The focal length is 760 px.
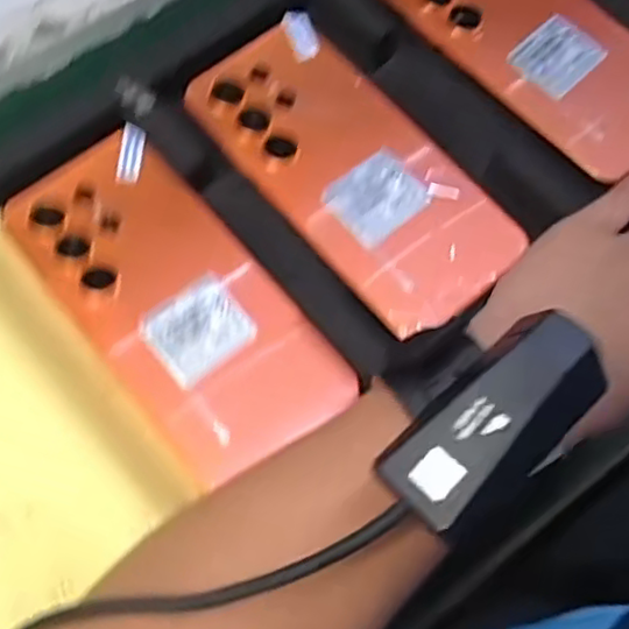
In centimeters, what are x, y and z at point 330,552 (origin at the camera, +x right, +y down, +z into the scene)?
(0.4, 6.7, 21.4)

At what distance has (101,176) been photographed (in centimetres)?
35.8

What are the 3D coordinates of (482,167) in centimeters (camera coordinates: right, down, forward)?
(8.0, -7.0, 36.8)

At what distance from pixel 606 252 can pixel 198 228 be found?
0.577 ft

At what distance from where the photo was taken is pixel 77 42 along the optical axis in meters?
0.48

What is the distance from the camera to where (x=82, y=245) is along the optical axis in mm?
344

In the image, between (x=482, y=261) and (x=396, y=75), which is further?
(x=396, y=75)

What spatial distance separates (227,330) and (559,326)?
15.9cm

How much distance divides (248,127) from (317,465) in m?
0.18

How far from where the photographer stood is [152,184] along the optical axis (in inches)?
14.08

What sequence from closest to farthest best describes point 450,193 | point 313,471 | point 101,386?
point 313,471 → point 101,386 → point 450,193

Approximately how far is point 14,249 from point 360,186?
160 millimetres

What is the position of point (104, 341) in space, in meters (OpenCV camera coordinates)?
(-0.091, 0.012, 0.331)

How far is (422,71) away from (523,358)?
0.713 feet

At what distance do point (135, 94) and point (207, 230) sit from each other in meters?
0.07

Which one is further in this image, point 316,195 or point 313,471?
point 316,195

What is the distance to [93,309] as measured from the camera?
1.104ft

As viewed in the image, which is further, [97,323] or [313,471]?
[97,323]

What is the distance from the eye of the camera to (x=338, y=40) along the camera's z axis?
0.40 metres

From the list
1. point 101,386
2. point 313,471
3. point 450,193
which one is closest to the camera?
point 313,471

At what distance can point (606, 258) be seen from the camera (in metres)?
0.31

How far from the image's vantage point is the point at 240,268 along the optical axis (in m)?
0.34

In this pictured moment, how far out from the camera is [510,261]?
34.3cm
